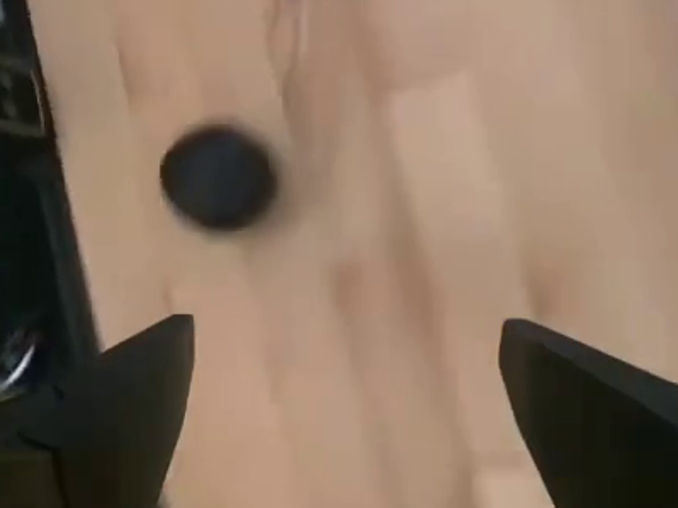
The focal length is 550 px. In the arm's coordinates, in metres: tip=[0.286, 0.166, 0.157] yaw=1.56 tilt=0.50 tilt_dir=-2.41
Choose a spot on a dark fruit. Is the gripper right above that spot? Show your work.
Dark fruit: pixel (220, 175)
Going straight down, the gripper lands at: (447, 283)
Gap right in the picture ≈ -0.097 m
Gap up in the picture ≈ 0.050 m
Picture right, in the arm's axes = (cos(yaw), sin(yaw)) = (cos(1.56), sin(1.56)) = (0.011, 1.000)
Picture up, in the arm's axes = (-sin(yaw), cos(yaw)) = (-1.000, 0.011)
Move = gap right × picture right + gap up × picture up = -0.097 × (0.011, 1.000) + 0.050 × (-1.000, 0.011) = (-0.051, -0.096) m
Goal = tip + move = (0.286, 0.166) + (-0.051, -0.096) = (0.235, 0.070) m
Length of the move = √((-0.051)² + (-0.096)²) = 0.109 m
Lined up (within 0.02 m)? 0.109 ≥ 0.02, so no
